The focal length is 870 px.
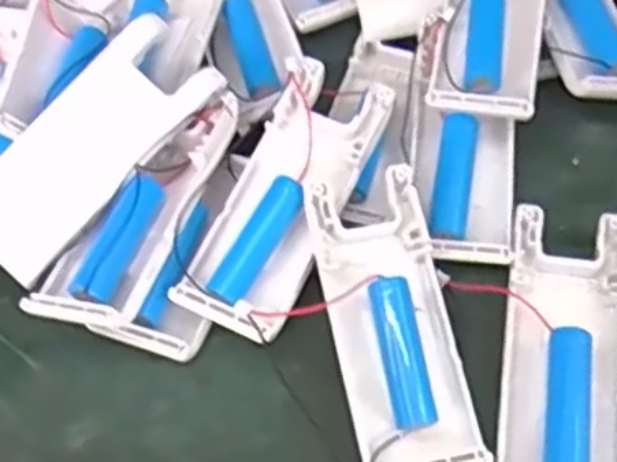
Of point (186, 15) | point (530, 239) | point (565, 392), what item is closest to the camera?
point (565, 392)

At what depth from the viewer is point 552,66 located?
1.139 ft

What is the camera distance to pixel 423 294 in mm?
302

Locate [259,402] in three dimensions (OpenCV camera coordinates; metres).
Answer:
(-0.017, 0.058, 0.296)

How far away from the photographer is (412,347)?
11.18 inches

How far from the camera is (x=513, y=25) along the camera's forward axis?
0.335 m

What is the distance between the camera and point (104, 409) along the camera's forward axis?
0.300 m

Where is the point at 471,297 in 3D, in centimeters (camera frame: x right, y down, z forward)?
(5.8, 2.4, 31.0)

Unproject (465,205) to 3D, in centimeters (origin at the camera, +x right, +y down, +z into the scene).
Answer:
(5.8, -0.9, 31.8)

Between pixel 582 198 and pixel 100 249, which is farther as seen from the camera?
pixel 582 198

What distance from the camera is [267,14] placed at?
1.221ft

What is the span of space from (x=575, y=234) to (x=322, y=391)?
0.373ft

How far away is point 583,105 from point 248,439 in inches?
7.33

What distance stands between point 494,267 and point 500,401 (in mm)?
51

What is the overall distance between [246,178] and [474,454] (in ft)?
0.416

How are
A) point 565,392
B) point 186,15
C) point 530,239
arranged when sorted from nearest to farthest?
point 565,392 < point 530,239 < point 186,15

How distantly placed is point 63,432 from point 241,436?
0.202 feet

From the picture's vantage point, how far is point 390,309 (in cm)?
28.7

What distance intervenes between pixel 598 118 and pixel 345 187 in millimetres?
111

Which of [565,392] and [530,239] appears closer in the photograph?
[565,392]

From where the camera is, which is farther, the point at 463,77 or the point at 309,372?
the point at 463,77

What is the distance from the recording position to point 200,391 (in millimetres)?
302

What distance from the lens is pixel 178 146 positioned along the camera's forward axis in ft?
1.073
